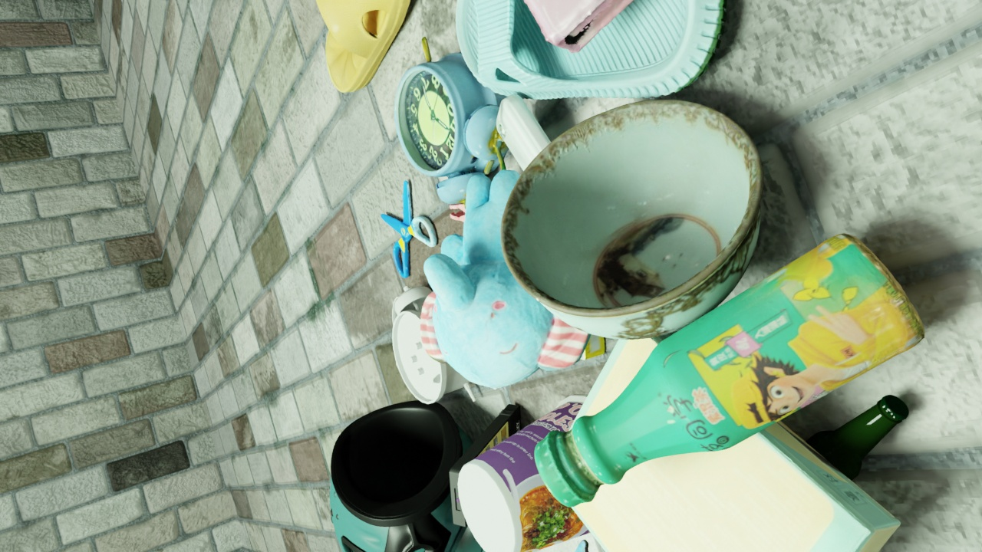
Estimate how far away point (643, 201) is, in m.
0.402
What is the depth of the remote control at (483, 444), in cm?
67.0
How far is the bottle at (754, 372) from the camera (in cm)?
38.8
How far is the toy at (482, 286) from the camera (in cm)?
57.6
